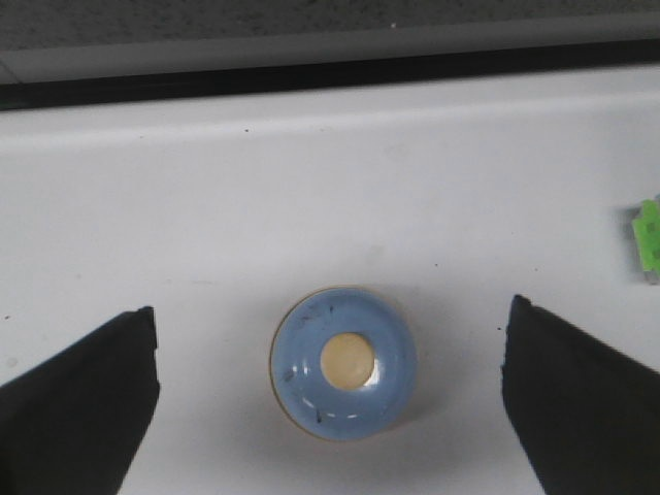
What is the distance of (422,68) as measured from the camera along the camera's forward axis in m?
0.27

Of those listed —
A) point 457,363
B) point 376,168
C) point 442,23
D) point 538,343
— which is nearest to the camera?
point 538,343

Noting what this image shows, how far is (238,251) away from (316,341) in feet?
0.22

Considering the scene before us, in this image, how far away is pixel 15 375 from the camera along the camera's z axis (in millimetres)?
219

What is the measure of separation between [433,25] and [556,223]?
0.11m

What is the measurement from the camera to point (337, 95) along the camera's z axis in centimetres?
26.1

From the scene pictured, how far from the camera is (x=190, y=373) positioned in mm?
223

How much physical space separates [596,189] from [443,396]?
12.7cm

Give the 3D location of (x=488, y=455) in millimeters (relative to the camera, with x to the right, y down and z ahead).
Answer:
(68, 100, 220)

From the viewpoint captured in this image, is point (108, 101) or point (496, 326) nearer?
point (496, 326)

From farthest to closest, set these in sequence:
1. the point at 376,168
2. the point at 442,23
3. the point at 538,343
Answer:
the point at 376,168 > the point at 442,23 > the point at 538,343

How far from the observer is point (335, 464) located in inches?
8.55

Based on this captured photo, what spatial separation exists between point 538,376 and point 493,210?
168 mm

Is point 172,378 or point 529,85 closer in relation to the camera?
point 172,378

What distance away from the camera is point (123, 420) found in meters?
0.09

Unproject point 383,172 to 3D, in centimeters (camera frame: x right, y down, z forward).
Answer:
(2.6, -2.6, 25.1)

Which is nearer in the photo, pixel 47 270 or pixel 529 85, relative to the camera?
pixel 47 270

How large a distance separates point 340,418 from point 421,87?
0.552 feet

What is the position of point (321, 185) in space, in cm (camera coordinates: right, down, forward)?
(-0.5, -1.9, 24.8)

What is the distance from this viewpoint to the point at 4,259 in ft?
0.76

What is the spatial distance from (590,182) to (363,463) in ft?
0.57

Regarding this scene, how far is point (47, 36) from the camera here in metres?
0.19

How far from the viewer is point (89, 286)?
23.0 cm
